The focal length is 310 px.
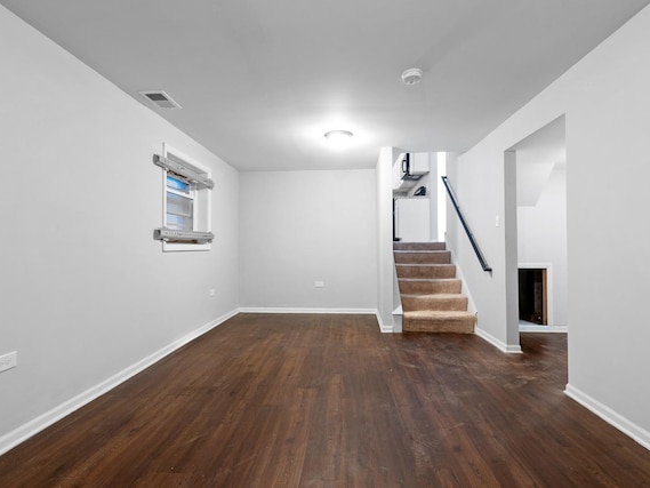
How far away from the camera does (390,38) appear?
6.16ft

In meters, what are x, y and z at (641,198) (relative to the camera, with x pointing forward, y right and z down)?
(1.70, 1.74, -0.25)

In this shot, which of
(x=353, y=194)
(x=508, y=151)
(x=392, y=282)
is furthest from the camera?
(x=353, y=194)

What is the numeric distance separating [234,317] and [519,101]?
14.8 feet

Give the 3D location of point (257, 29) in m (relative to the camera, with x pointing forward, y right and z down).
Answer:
(1.79, -0.40, -1.26)

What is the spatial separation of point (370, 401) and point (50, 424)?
2.02 m

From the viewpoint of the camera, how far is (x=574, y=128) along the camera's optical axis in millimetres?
2184

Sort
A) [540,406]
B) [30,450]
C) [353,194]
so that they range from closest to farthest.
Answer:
[30,450] → [540,406] → [353,194]

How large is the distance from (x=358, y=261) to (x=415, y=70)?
131 inches

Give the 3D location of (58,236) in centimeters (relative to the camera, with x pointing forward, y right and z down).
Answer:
(195, -171, -5)

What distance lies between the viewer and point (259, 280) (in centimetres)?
525

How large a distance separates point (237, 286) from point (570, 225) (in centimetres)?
449

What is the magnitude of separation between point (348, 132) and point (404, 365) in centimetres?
249

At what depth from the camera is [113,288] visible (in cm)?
242

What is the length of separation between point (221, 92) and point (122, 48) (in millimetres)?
713

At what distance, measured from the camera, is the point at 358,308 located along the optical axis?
16.8 ft

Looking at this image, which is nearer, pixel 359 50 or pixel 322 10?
pixel 322 10

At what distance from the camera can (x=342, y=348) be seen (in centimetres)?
334

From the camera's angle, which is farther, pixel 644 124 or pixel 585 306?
pixel 585 306

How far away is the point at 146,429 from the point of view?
1.83m

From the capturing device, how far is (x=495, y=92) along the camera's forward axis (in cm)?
256

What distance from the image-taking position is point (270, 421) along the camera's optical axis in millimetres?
1912

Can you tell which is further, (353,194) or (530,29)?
(353,194)
